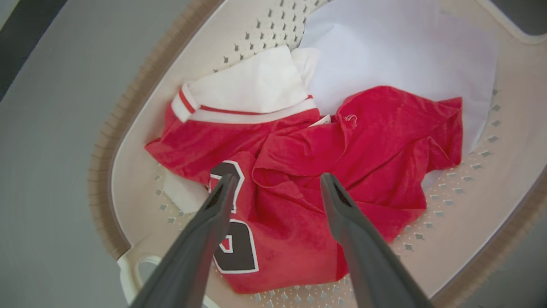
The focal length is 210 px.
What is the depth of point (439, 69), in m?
0.178
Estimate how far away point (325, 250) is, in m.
0.162
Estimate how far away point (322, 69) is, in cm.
21.9
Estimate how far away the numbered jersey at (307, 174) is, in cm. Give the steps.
Actual size ≈ 15.5 cm
Edges: (301, 106), (319, 283)
Size in pixels = sqrt((319 - 301)^2 + (283 - 106)^2) = 178 px
Distance = focal length * actual size / size in pixels = 210 * 15.5 / 178 = 18.3 cm
